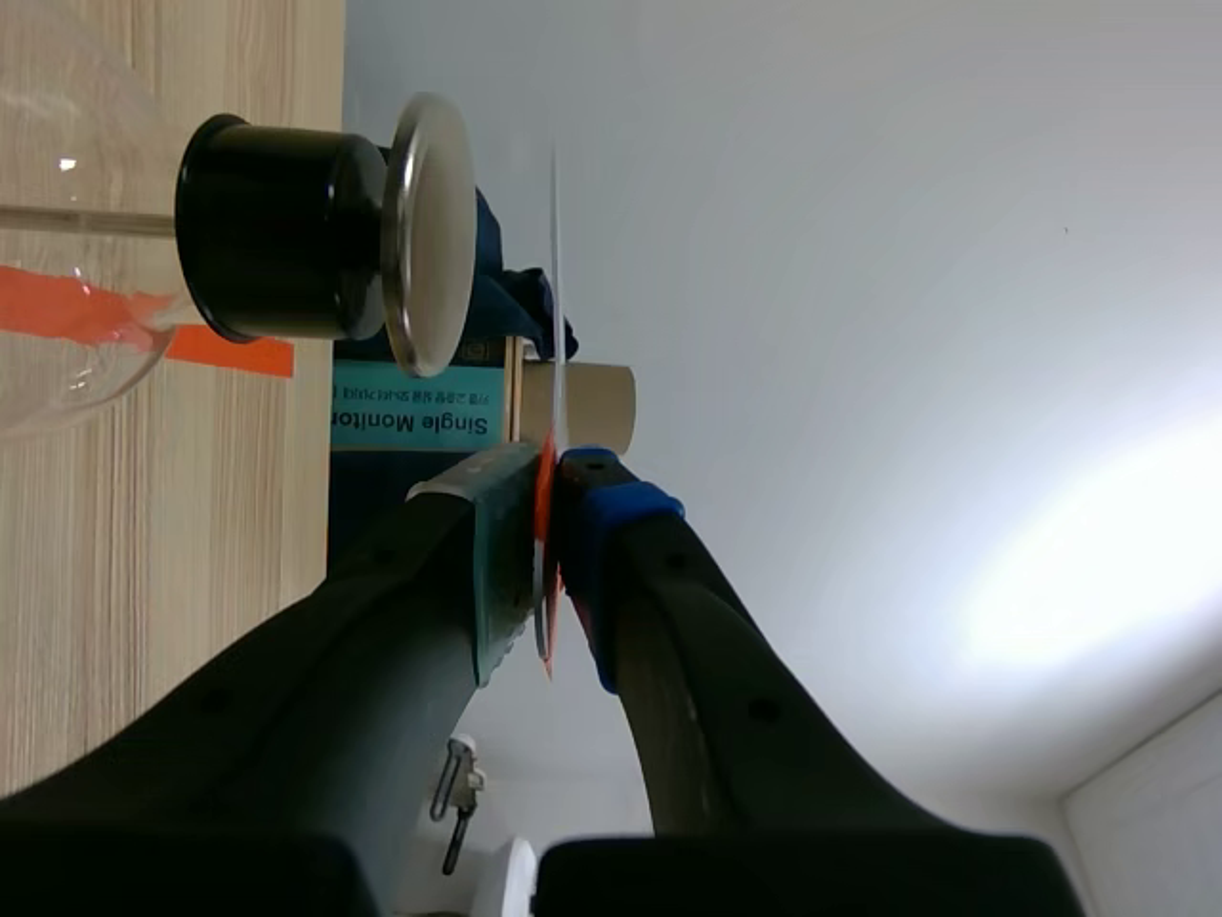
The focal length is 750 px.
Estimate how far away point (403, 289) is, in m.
0.116
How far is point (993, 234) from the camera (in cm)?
104.6
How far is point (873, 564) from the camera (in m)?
1.548
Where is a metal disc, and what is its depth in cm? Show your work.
Location: (430, 234)
Edges: (421, 375), (435, 96)
Size in the image = √((435 - 421)² + (375 - 96)²) = 279 px
Real size ≈ 4.8 cm
Distance = focal length · real size / size in the image = 750 · 4.8 / 279 = 12.9 cm
